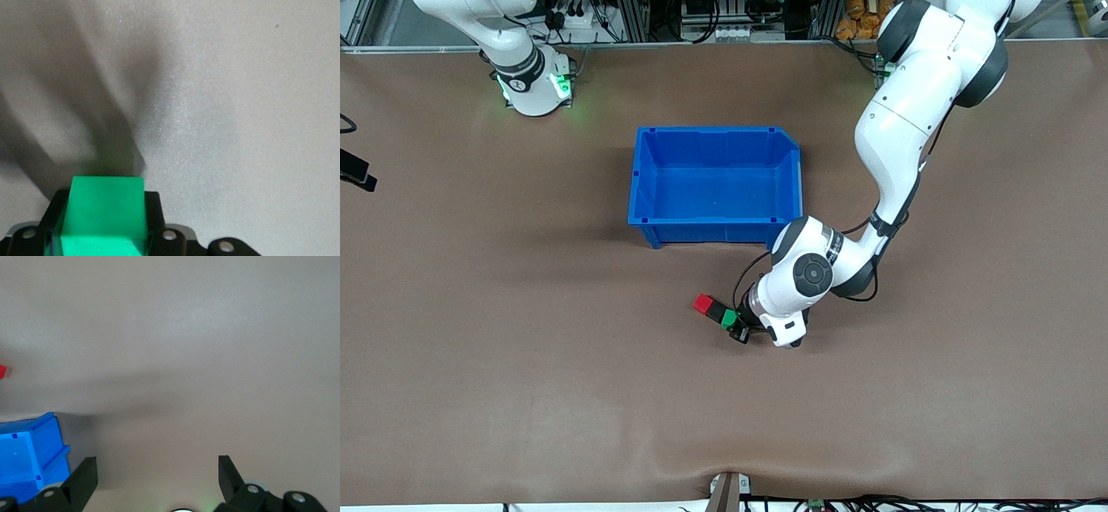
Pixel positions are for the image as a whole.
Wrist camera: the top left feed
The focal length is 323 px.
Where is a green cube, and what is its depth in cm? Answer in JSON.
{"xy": [104, 241], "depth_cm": 12.3}
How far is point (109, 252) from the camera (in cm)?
12.5
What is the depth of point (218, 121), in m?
0.146
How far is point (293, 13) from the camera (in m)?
0.126
